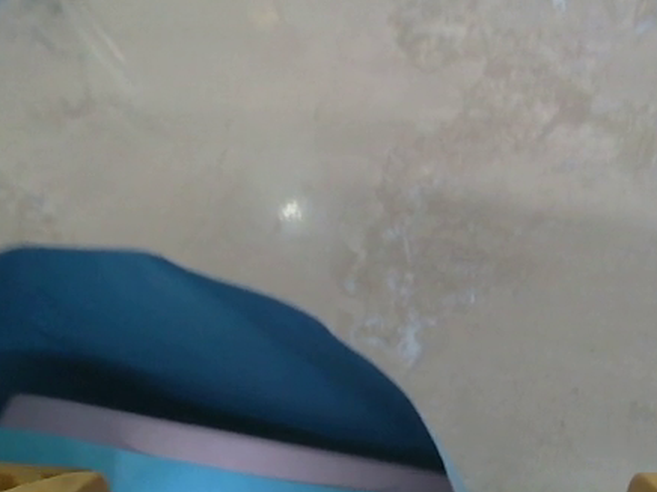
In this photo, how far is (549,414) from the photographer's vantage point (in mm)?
273

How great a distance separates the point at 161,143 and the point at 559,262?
1.000ft

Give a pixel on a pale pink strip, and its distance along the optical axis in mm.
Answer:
(276, 461), 161 mm

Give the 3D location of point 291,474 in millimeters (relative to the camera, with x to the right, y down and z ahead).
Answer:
(-10, 62, 158)

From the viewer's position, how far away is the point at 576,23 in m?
0.396

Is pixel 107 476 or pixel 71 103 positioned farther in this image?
pixel 71 103

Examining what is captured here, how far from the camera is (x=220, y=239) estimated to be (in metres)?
0.394

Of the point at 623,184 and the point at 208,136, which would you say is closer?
the point at 623,184

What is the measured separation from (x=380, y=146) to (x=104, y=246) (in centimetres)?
20.4

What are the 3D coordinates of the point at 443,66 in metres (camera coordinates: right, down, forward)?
(0.080, -0.123, 0.413)

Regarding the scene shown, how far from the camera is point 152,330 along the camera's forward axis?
15.8cm

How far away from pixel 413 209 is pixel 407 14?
179 millimetres

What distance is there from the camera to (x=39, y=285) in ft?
0.509

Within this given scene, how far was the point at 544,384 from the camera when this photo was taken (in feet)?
0.920

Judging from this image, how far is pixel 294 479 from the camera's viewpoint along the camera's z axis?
0.157 metres

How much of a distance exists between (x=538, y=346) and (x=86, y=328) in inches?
8.49

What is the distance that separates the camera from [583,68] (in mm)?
374

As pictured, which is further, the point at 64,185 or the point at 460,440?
the point at 64,185
